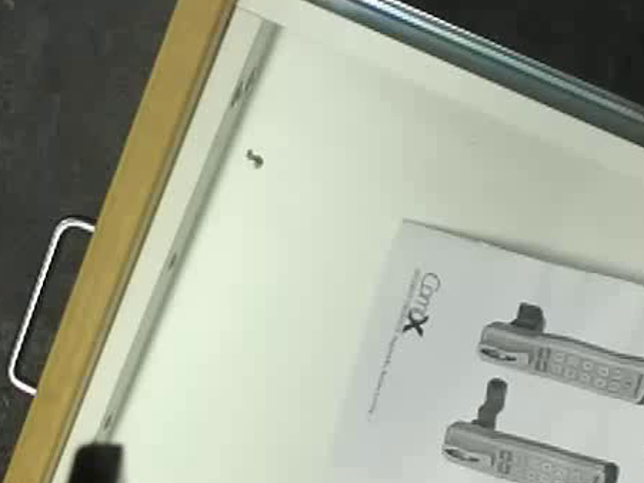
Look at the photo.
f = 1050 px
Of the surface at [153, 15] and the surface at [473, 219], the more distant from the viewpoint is the surface at [153, 15].
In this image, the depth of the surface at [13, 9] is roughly 1.28 m.
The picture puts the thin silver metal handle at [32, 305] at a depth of 1.38 m.
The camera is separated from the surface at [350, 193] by 0.54 m.
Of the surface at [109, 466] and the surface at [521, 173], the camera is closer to the surface at [109, 466].
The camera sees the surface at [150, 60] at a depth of 1.29 m.
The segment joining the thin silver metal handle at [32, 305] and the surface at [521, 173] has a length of 0.99 m.
